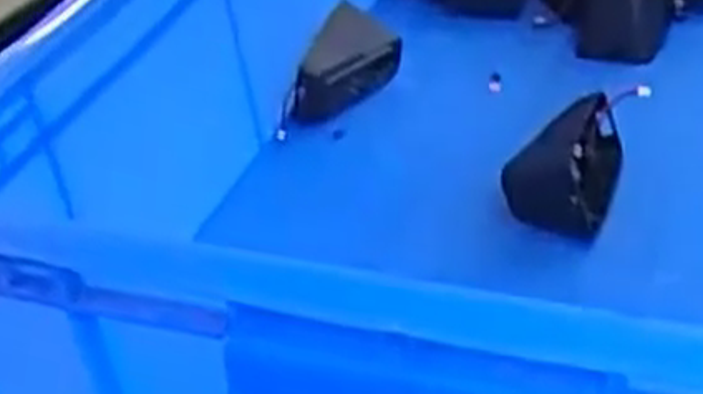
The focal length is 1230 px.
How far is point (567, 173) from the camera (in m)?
0.54
